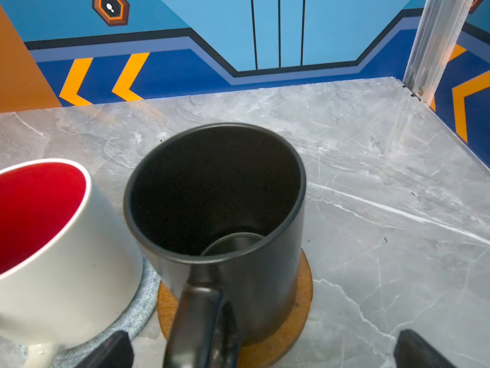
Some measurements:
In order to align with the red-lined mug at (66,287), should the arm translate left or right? left
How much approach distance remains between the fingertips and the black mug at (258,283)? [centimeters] 2.0 centimeters
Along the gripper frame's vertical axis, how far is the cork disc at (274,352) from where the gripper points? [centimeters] 6.4 centimeters down
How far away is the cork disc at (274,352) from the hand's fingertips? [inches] 3.0 inches
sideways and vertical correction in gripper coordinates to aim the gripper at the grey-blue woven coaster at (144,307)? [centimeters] 8.6 centimeters to the left, 6.3 centimeters down
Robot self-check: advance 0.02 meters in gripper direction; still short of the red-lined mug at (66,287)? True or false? true
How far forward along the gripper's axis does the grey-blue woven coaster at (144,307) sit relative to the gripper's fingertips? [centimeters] 7.1 centimeters
